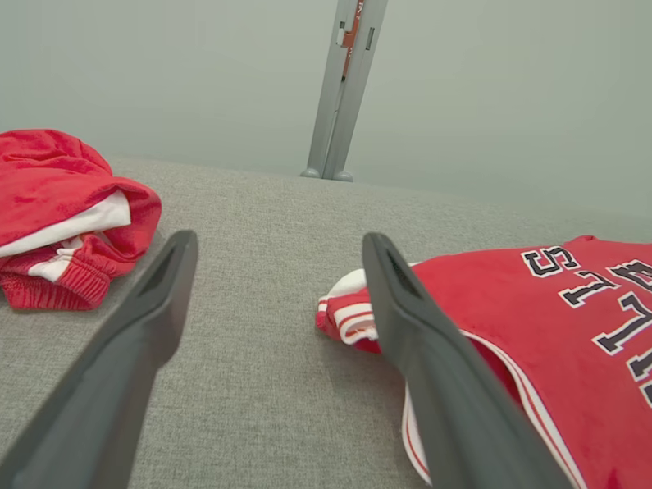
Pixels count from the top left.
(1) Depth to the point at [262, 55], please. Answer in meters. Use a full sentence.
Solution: The distance between the lens and the point at [262, 55] is 0.636 meters.
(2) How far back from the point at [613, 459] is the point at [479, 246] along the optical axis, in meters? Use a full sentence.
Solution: Relative to the point at [613, 459], the point at [479, 246] is further back by 0.164 meters.
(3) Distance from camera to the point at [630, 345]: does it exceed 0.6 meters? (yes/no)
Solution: No.
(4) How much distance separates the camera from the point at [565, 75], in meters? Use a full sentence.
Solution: From where the picture was taken, the point at [565, 75] is about 0.754 meters away.
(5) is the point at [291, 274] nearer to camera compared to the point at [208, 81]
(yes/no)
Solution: Yes.
